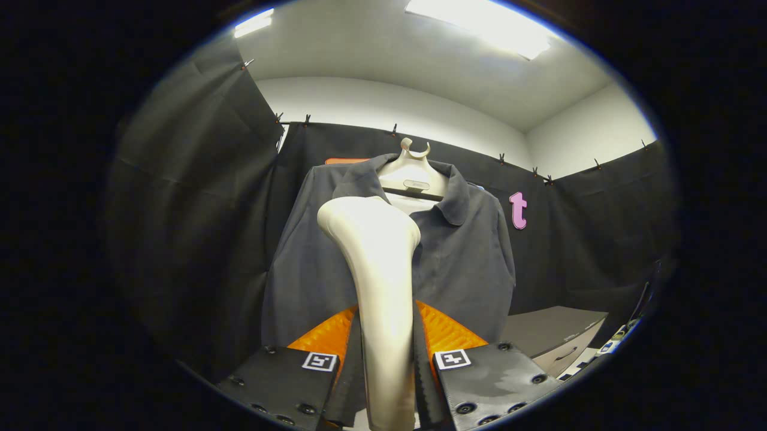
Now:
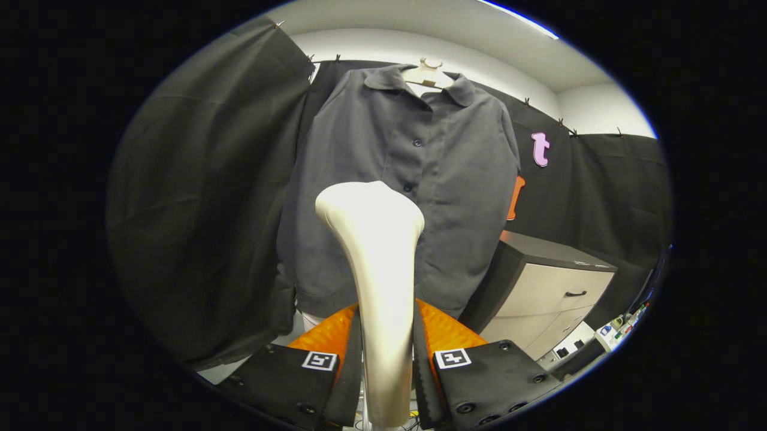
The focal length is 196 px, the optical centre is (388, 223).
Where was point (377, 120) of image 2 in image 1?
hidden
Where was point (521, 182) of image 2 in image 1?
hidden
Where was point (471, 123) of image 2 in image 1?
[466, 248]
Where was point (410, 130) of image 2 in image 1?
hidden
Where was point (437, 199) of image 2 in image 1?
hidden
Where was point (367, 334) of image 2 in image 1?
on the gripper
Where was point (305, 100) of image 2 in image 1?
[272, 174]
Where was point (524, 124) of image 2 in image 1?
[500, 187]
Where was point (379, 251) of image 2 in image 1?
moved
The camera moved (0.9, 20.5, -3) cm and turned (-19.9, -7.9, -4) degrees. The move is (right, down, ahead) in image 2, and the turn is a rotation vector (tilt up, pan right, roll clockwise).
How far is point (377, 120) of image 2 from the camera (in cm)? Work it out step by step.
Match in image 1: hidden, so can't triangulate
Depth ≈ 35.2 cm
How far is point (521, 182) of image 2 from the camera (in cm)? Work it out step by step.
Match in image 1: hidden, so can't triangulate
Depth ≈ 107.4 cm
